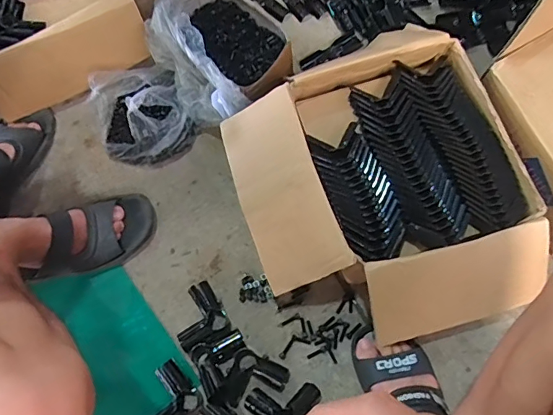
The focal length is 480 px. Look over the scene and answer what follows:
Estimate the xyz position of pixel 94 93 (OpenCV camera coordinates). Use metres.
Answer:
(-0.297, -0.185, 0.776)

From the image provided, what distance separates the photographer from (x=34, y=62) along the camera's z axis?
78.5 cm

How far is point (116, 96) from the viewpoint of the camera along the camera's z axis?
0.856 meters

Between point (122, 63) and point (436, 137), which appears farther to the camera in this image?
point (122, 63)

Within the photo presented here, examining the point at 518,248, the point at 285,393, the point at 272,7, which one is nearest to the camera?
the point at 518,248

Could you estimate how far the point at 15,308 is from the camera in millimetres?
488

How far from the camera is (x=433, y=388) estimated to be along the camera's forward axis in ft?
2.183

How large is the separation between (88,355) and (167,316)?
0.130 meters

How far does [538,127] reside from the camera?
684 mm

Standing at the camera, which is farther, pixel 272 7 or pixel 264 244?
pixel 272 7

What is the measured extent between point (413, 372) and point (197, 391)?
1.023ft

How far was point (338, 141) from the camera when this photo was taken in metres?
0.735

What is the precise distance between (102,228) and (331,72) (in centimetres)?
44.2

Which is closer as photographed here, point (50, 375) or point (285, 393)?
point (50, 375)

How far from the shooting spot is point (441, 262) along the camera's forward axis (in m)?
0.641

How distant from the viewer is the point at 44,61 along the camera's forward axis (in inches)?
31.00

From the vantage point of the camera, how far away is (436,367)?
0.717m

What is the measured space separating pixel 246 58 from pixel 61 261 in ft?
1.488

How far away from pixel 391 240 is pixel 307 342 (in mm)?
209

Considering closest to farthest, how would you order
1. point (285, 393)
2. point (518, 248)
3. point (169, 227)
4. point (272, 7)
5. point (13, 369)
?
point (13, 369) < point (518, 248) < point (285, 393) < point (169, 227) < point (272, 7)

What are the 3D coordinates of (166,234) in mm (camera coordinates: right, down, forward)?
(-186, 45, 801)

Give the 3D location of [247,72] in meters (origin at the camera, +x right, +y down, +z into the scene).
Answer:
(-0.050, -0.231, 0.817)

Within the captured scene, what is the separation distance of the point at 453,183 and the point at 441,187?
2.5 centimetres
